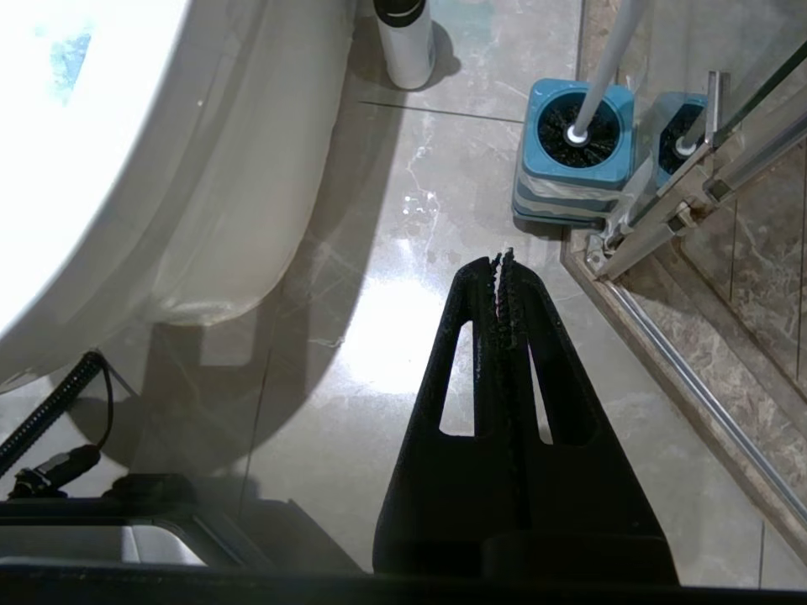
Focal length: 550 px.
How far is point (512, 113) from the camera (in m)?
0.699
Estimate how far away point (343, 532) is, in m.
0.620
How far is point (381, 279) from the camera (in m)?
0.667
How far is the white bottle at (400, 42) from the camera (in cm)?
63.5
